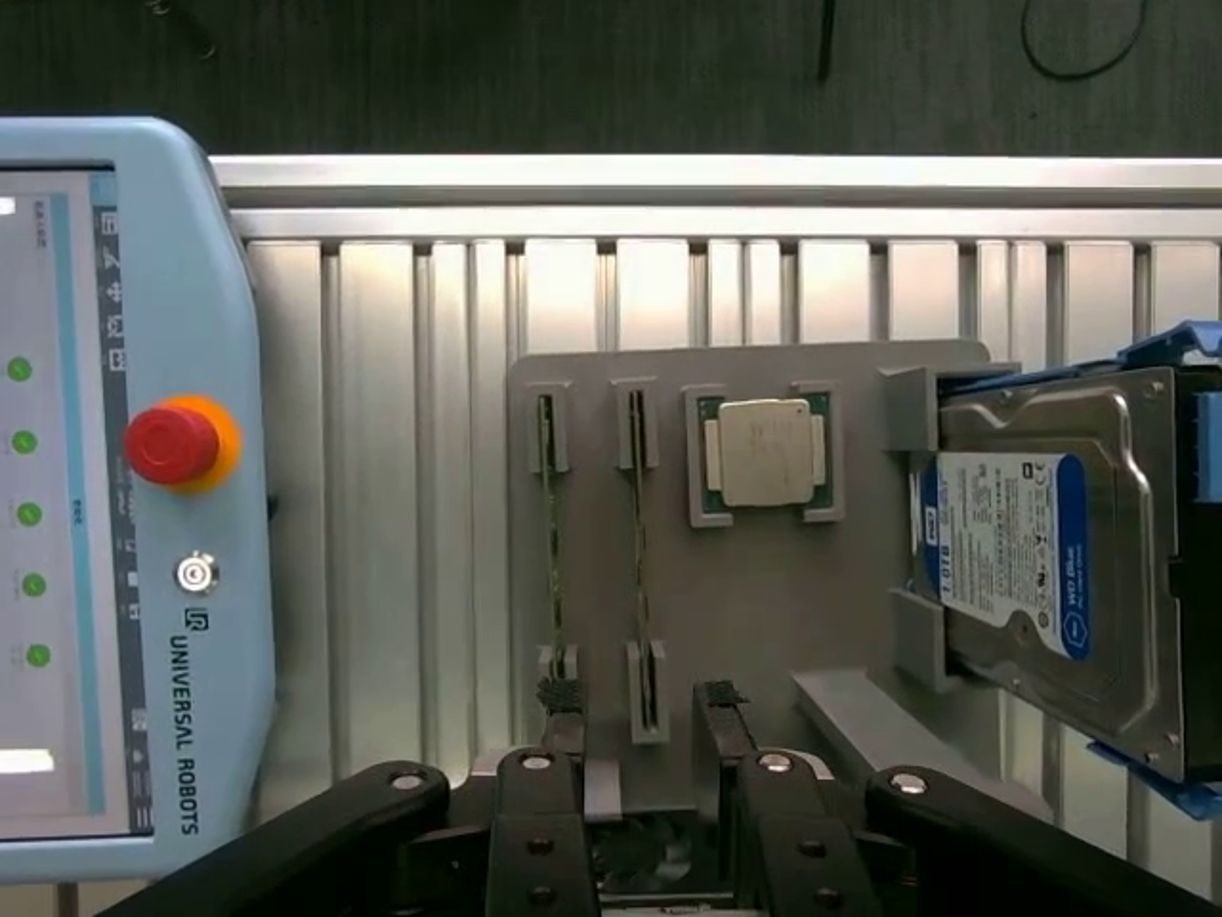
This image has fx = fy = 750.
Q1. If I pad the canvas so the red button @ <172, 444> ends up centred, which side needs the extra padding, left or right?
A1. Left.

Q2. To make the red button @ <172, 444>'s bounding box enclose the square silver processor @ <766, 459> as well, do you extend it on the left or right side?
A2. Right.

